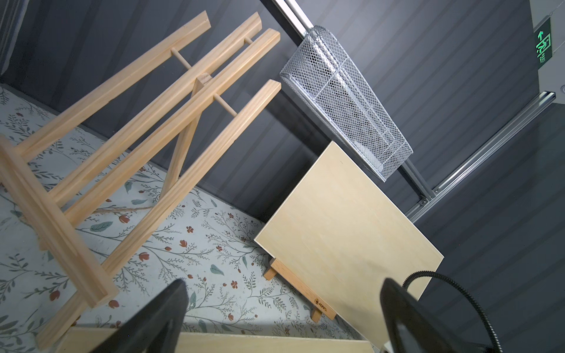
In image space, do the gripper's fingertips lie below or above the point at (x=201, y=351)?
Above.
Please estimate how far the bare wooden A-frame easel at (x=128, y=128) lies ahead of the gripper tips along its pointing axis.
Approx. 0.164m.
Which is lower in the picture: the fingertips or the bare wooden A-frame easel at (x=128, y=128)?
The fingertips.
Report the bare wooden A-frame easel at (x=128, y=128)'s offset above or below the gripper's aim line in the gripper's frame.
Up: 0.031m.
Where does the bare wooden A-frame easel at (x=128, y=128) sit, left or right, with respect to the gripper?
Left.
